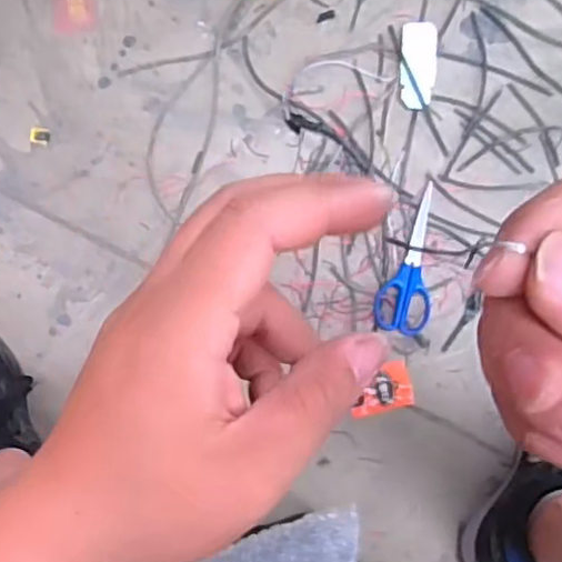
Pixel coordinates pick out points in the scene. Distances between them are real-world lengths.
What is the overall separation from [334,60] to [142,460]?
70.2cm

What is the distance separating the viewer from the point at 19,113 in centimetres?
75.9

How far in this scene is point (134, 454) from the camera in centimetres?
17.7

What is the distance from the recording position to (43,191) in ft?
2.444

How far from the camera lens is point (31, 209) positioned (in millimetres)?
740

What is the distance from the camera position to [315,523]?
570 millimetres

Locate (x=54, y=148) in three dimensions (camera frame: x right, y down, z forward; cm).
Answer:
(-25.9, -14.8, 75.6)

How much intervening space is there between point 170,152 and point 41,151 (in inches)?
5.73

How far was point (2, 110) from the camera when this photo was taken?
2.485ft

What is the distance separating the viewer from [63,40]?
2.536 ft

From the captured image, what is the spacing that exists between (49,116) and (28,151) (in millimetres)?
47

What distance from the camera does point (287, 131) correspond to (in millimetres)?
794

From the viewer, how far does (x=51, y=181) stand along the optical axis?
0.749 meters

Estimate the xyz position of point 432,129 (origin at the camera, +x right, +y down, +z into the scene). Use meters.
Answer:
(0.156, -0.160, 0.811)

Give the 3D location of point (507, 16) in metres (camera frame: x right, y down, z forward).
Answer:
(0.233, -0.280, 0.836)

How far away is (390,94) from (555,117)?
0.583 feet
